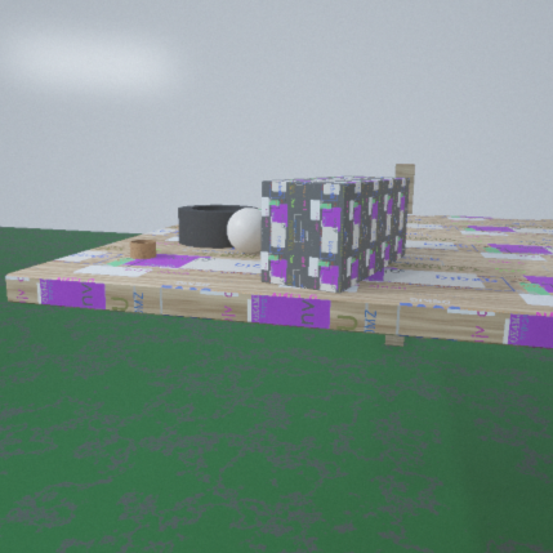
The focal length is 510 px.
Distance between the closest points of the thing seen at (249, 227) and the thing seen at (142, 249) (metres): 0.088
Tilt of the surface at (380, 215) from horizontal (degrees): 90
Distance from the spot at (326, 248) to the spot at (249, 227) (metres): 0.180
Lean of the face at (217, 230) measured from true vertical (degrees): 0
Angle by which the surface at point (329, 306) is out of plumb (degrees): 2
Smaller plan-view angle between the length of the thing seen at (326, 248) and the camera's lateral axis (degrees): 61
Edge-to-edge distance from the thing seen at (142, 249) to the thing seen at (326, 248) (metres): 0.168
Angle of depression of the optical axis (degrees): 13
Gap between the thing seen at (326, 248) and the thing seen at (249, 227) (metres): 0.064
